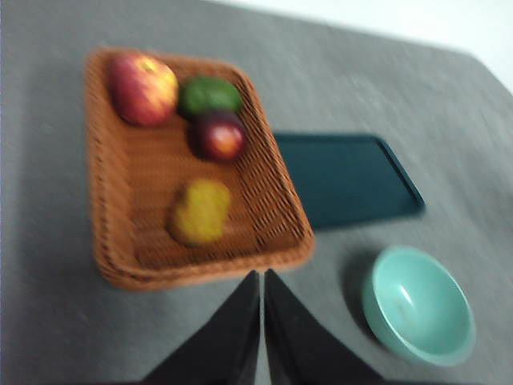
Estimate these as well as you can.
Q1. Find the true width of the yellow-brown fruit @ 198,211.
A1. In reality, the yellow-brown fruit @ 198,211 is 5.0 centimeters wide.

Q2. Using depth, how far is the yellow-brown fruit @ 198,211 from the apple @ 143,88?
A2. distance from the yellow-brown fruit @ 198,211 to the apple @ 143,88 is roughly 15.0 centimeters

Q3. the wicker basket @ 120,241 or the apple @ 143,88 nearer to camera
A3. Weighing the wicker basket @ 120,241 against the apple @ 143,88 for camera distance, the nearer is the wicker basket.

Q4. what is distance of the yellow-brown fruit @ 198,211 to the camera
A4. The scene depth at the yellow-brown fruit @ 198,211 is 33.4 centimeters.

